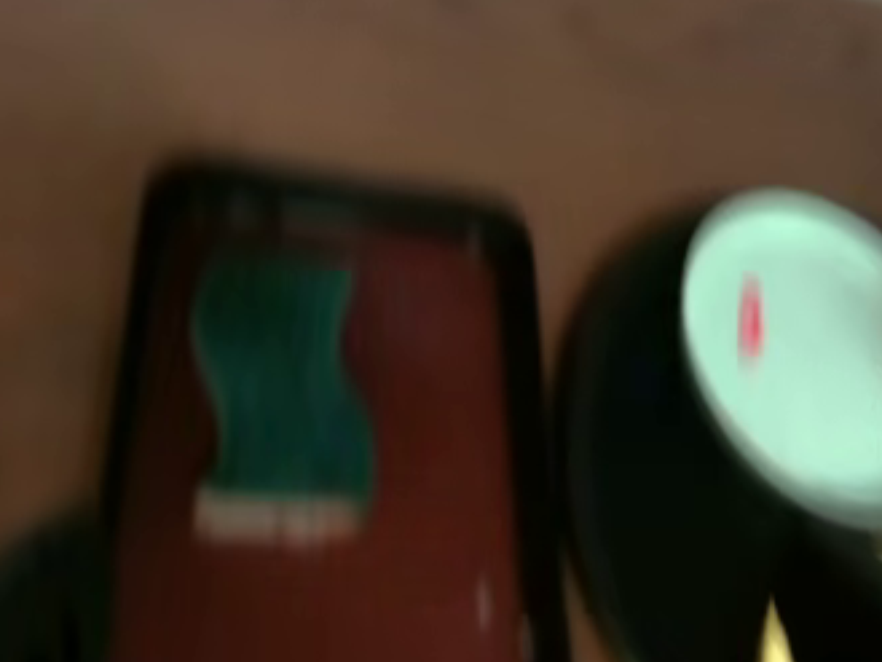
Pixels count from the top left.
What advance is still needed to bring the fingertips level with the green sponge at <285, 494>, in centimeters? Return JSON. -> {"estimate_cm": 21.6}
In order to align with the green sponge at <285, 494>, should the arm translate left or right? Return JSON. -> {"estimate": "left"}
